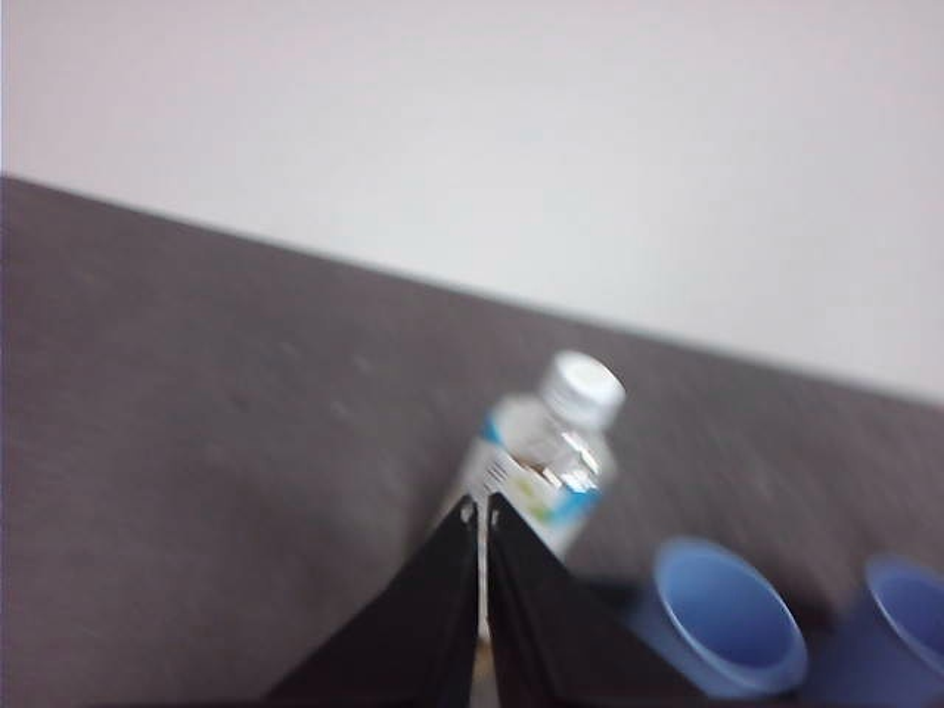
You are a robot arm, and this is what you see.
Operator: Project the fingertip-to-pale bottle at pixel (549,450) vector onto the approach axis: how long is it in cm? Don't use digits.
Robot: Seventeen centimetres
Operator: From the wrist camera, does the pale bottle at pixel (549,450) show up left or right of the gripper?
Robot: Right
